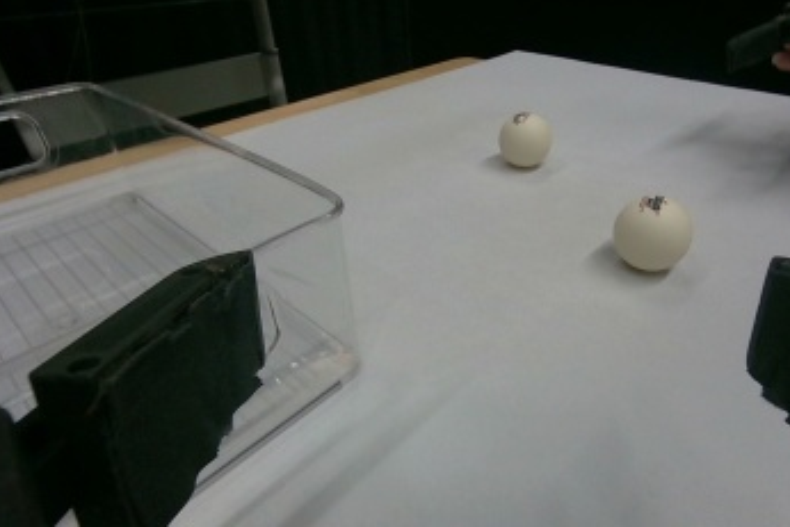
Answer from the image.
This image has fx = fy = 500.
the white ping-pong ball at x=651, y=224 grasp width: 0.038 m
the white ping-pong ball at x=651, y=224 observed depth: 0.246 m
